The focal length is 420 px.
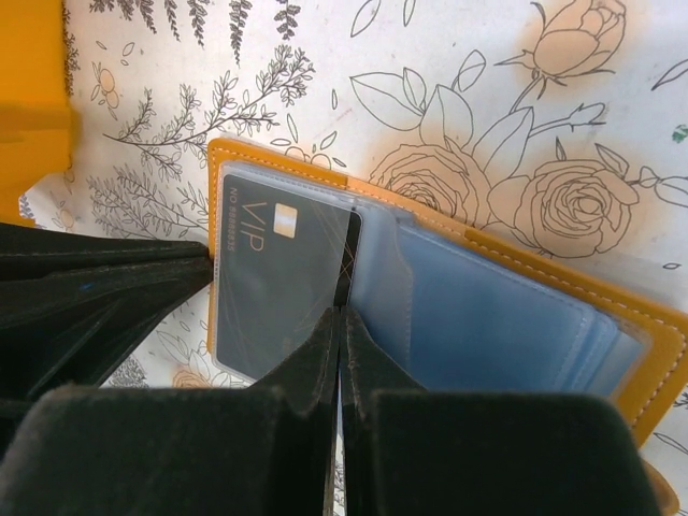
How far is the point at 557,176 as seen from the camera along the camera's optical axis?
0.107m

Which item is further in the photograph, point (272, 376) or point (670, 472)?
point (670, 472)

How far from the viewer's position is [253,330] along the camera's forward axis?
0.573 feet

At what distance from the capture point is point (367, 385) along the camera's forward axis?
0.082m

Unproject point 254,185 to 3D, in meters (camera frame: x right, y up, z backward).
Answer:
(-0.032, 0.027, -0.148)

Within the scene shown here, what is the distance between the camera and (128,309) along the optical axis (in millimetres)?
162

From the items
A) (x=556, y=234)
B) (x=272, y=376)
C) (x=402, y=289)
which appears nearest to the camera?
(x=272, y=376)

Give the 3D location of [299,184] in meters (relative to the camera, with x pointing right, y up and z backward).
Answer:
(-0.015, 0.026, -0.141)

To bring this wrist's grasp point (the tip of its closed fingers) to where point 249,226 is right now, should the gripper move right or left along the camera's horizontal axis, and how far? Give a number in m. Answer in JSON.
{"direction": "left", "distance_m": 0.033}

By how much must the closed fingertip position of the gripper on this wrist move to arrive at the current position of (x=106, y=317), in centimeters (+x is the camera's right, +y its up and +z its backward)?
(-8.7, -0.1, -0.7)

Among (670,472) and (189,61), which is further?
(189,61)

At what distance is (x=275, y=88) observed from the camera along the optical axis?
14.2 centimetres

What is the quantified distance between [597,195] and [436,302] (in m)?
0.052

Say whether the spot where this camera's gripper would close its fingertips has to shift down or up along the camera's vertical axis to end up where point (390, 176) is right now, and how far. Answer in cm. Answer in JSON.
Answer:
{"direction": "up", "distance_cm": 4.6}

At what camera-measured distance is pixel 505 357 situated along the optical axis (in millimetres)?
121

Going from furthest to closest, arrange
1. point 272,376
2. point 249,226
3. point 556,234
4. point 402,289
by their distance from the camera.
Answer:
point 249,226 > point 402,289 > point 556,234 > point 272,376

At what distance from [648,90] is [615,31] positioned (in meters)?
0.015

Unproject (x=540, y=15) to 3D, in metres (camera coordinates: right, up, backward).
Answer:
(0.046, 0.058, -0.098)

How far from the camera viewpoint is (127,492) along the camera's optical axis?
0.096ft

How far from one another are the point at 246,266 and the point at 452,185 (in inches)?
3.31

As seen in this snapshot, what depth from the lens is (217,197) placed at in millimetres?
159

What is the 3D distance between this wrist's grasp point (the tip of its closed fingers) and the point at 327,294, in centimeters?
1.0

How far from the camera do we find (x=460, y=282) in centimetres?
12.3

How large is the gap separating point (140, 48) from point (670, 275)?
0.644 feet

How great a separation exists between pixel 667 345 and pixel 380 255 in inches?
3.11

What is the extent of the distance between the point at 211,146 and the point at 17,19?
0.318ft
